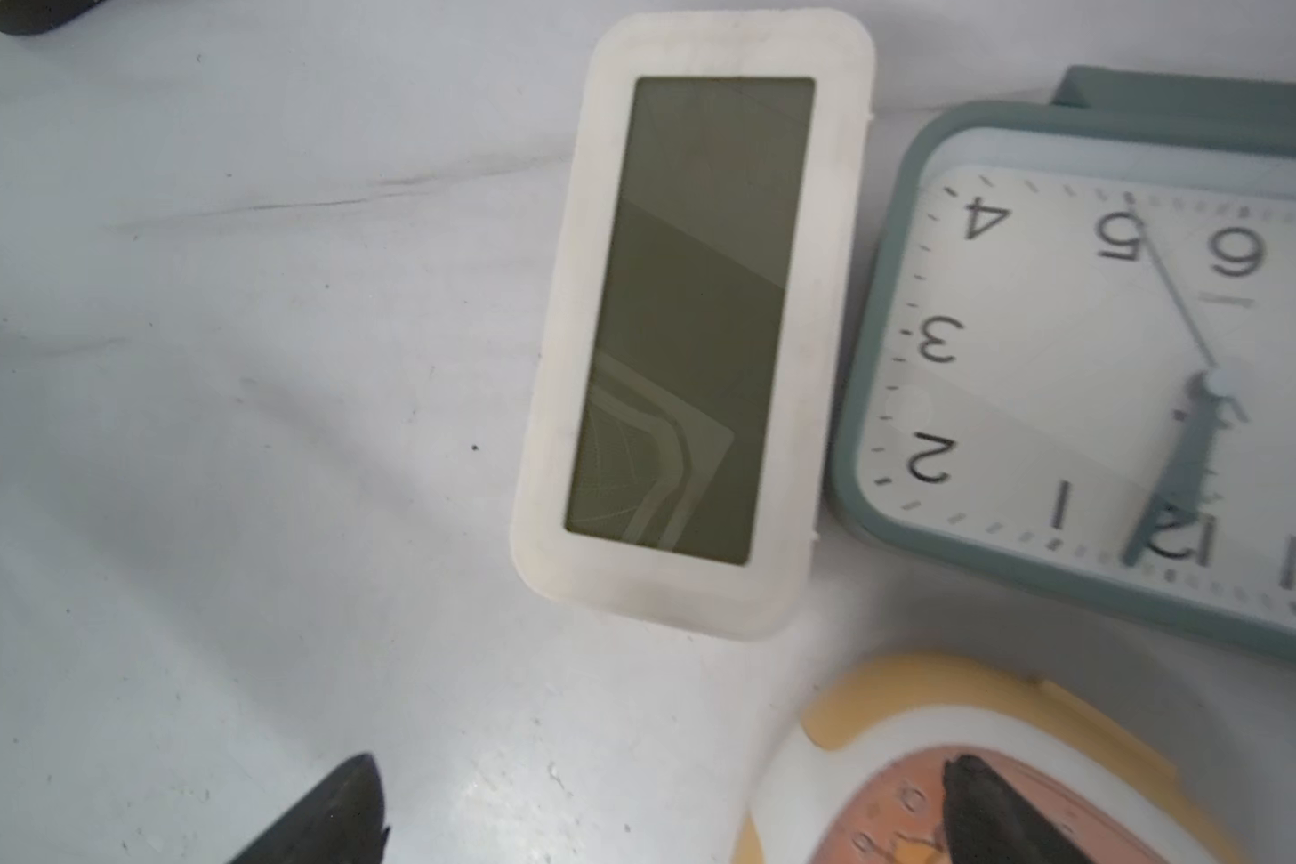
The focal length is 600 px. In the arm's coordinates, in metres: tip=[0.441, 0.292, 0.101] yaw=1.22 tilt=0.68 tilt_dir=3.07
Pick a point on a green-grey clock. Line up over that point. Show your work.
Green-grey clock: pixel (1201, 376)
Spot straight below the gripper: (726, 689)
Error right in the image ~ 0.108 m
Error up in the image ~ 0.071 m
Image right, in the arm's axes = (cos(yaw), sin(yaw)) = (cos(1.22), sin(1.22)) = (0.344, 0.939)
Image up, in the arm's axes = (-sin(yaw), cos(yaw)) = (-0.939, 0.344)
Move = error right * image right + error up * image up = 0.108 * (0.344, 0.939) + 0.071 * (-0.939, 0.344) = (-0.030, 0.126) m
New position = tip + move = (0.441, 0.292) + (-0.030, 0.126) = (0.411, 0.418) m
Length of the move = sqrt((-0.030)**2 + 0.126**2) = 0.130 m
Already lined up (within 0.02 m)? 0.130 >= 0.02, so no
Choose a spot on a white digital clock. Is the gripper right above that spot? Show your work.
White digital clock: pixel (690, 321)
Spot straight below the gripper: (726, 689)
Error right in the image ~ -0.002 m
Error up in the image ~ 0.087 m
Image right, in the arm's axes = (cos(yaw), sin(yaw)) = (cos(1.22), sin(1.22)) = (0.344, 0.939)
Image up, in the arm's axes = (-sin(yaw), cos(yaw)) = (-0.939, 0.344)
Move = error right * image right + error up * image up = -0.002 * (0.344, 0.939) + 0.087 * (-0.939, 0.344) = (-0.082, 0.028) m
New position = tip + move = (0.441, 0.292) + (-0.082, 0.028) = (0.359, 0.320) m
Length of the move = sqrt((-0.082)**2 + 0.028**2) = 0.087 m
Lined up (within 0.02 m)? 0.087 >= 0.02, so no
